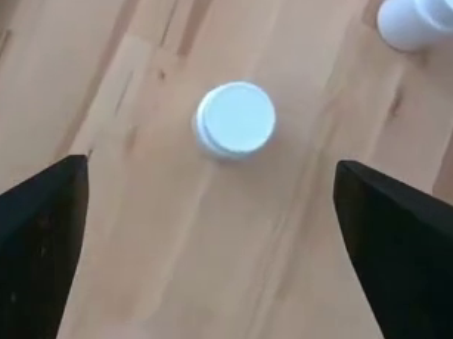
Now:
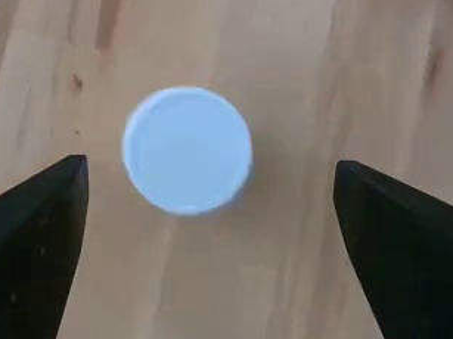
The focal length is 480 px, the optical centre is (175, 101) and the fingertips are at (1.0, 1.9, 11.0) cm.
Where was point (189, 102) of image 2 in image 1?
[246, 90]
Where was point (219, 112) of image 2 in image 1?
[263, 98]
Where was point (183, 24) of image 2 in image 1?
[237, 48]
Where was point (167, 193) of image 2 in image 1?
[221, 143]
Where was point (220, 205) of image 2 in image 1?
[246, 162]
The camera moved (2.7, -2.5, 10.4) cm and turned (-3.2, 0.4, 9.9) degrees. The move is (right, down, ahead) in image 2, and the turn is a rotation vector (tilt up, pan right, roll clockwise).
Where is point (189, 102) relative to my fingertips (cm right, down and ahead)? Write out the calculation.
Same point in image 1: (246, 90)
Lens distortion: small
Corrected for the turn = (246, 90) rotated by (3.2, -0.4, -9.9) degrees = (238, 51)
Disparity in y = 51 - 102 = -51 px
Pixels from centre = 51 - 101 = -50 px
Depth = (focal length * move down - pixels from centre * move ahead) / disparity = (480 * (-2.5) - (-50) * 10.4) / (-51) = (-1200 - (-520)) / (-51) = -680 / (-51) = 13.3 cm
Right of the camera = (x - centre x) * depth / focal length = (189 - 175) * 13.3 / 480 = 0.4 cm
Down from the camera = (y - centre y) * depth / focal length = (102 - 101) * 13.3 / 480 = 0.0 cm
Offset = (right, down, depth) - fingertips = (0.4, 0.0, 13.3) - (1.0, 1.9, 11.0) = (-0.6, -1.9, 2.3) cm
Between the fingers? no
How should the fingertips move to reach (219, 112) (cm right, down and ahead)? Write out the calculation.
Same point in image 1: (263, 98)
Lens distortion: small
Corrected for the turn = (263, 98) rotated by (3.2, -0.4, -9.9) degrees = (256, 56)
Disparity in y = 56 - 112 = -56 px
Pixels from centre = 56 - 101 = -45 px
Depth = (focal length * move down - pixels from centre * move ahead) / disparity = (480 * (-2.5) - (-45) * 10.4) / (-56) = (-1200 - (-468)) / (-56) = -732 / (-56) = 13.1 cm
Right of the camera = (x - centre x) * depth / focal length = (219 - 175) * 13.1 / 480 = 1.2 cm
Down from the camera = (y - centre y) * depth / focal length = (112 - 101) * 13.1 / 480 = 0.3 cm
Offset = (right, down, depth) - fingertips = (1.2, 0.3, 13.1) - (1.0, 1.9, 11.0) = (0.2, -1.6, 2.1) cm
Between the fingers? no
